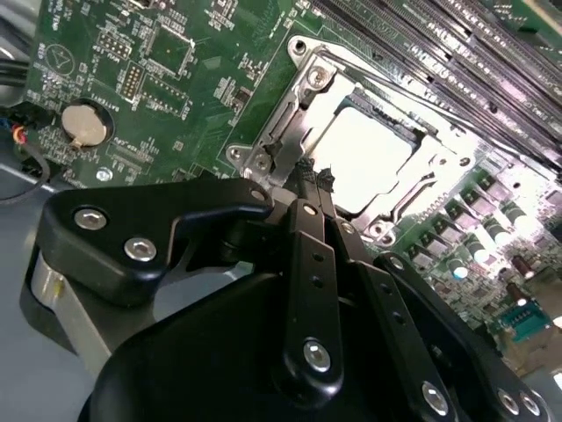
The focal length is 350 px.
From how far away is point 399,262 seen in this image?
120mm

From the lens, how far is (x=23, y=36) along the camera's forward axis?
0.515 feet

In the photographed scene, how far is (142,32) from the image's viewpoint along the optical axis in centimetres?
14.1

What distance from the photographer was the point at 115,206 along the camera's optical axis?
0.262 feet

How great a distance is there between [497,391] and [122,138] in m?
0.17

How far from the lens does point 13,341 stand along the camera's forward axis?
241 millimetres

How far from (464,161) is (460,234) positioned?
1.54 inches

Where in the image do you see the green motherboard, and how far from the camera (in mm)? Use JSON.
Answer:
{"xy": [176, 79], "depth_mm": 151}

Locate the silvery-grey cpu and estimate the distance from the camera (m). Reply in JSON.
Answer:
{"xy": [368, 152], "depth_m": 0.156}

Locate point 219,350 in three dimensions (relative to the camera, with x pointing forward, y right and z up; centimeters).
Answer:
(6.3, -1.1, -2.6)

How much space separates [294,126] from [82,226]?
0.10m

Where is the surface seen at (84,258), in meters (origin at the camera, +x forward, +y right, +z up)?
(0.067, -0.038, -0.009)

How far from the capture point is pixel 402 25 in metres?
0.13

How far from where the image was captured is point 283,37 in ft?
0.46

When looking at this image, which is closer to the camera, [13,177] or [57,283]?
[57,283]

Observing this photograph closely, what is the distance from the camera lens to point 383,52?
0.14 m

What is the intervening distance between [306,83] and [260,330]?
106 millimetres

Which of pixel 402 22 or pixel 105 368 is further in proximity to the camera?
pixel 402 22

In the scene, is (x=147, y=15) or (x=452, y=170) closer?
(x=147, y=15)
